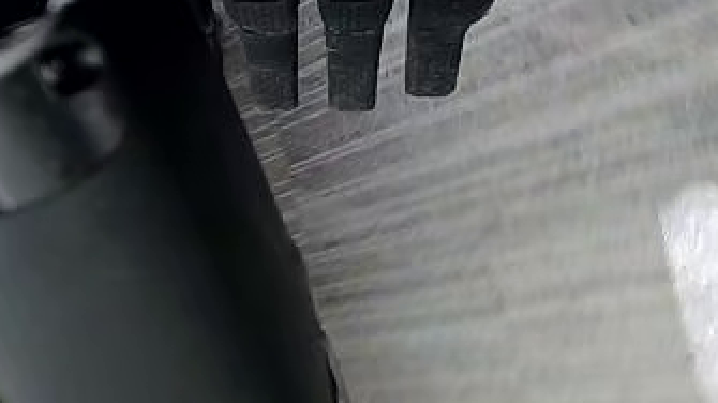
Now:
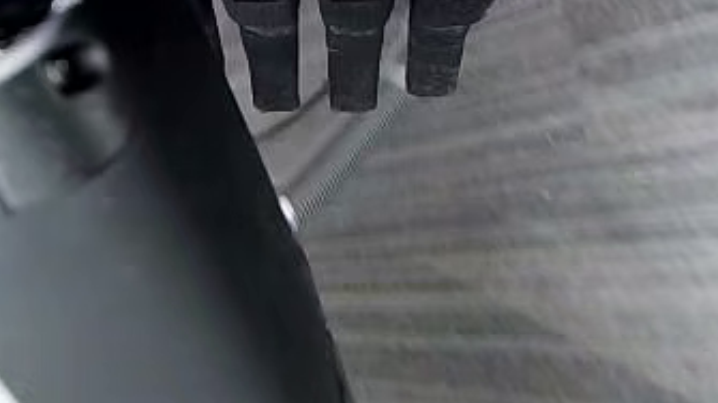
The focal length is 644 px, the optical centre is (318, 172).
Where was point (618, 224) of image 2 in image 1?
[322, 289]
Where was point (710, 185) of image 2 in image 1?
[369, 256]
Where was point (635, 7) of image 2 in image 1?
[315, 129]
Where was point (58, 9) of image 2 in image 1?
on the gripper
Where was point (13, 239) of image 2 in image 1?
on the gripper
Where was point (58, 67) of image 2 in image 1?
on the gripper
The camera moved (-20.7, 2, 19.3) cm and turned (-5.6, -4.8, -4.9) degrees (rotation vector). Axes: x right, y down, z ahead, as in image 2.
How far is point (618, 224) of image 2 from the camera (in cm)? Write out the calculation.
Match in image 1: (322, 289)
Lens distortion: small
Without the rotation = (322, 289) rotated by (5.6, 4.8, 4.9) degrees = (368, 227)
Parallax in x = 368 − 618 = -250 px
Pixels from centre = 368 − 318 = 50 px
Depth = (focal length × move right − pixels from centre × move ahead) ÷ parallax = (644 × (-20.7) − 50 × 19.3) ÷ (-250) = (-13330.8 − 965) ÷ (-250) = -14295.8 ÷ (-250) = 57.2 cm
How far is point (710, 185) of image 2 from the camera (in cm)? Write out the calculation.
Match in image 1: (369, 256)
Lens distortion: small
Without the rotation = (369, 256) rotated by (5.6, 4.8, 4.9) degrees = (418, 199)
Parallax in x = 418 − 710 = -292 px
Pixels from centre = 418 − 318 = 100 px
Depth = (focal length × move right − pixels from centre × move ahead) ÷ parallax = (644 × (-20.7) − 100 × 19.3) ÷ (-292) = (-13330.8 − 1930) ÷ (-292) = -15260.8 ÷ (-292) = 52.3 cm
